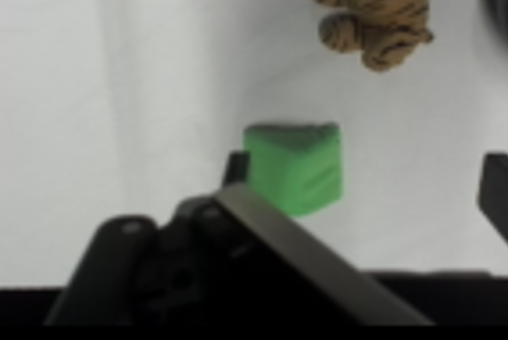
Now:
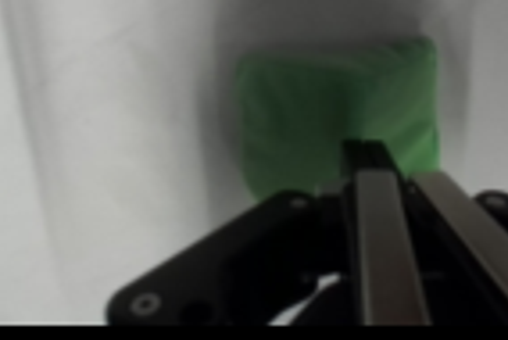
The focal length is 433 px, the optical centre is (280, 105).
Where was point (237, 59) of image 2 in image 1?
[242, 132]
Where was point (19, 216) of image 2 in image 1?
[130, 201]
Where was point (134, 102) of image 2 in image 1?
[191, 149]
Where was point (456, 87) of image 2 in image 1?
[348, 149]
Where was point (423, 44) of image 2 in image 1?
[331, 130]
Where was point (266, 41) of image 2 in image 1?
[257, 124]
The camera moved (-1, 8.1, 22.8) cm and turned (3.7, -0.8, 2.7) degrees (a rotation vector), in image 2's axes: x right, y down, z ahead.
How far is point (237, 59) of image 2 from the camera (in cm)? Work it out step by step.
Same point in image 1: (242, 132)
Lens distortion: small
Without the rotation = (242, 132) rotated by (-3.7, 0.8, -2.7) degrees = (250, 162)
Disparity in y = 162 - 59 = 103 px
Pixels from centre = 162 - 105 = 57 px
Depth = (focal length * move down - pixels from centre * move ahead) / disparity = (433 * 8.1 - 57 * 22.8) / 103 = (3507.3 - 1299.6) / 103 = 2207.7 / 103 = 21.4 cm
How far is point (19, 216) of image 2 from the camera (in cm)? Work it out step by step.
Same point in image 1: (130, 201)
Lens distortion: small
Without the rotation = (130, 201) rotated by (-3.7, 0.8, -2.7) degrees = (140, 237)
Disparity in x = 140 - 19 = 121 px
Pixels from centre = 140 - 280 = -140 px
Depth = (focal length * move right - pixels from centre * move ahead) / disparity = (433 * (-1) - (-140) * 22.8) / 121 = (-433 - (-3192)) / 121 = 2759 / 121 = 22.8 cm
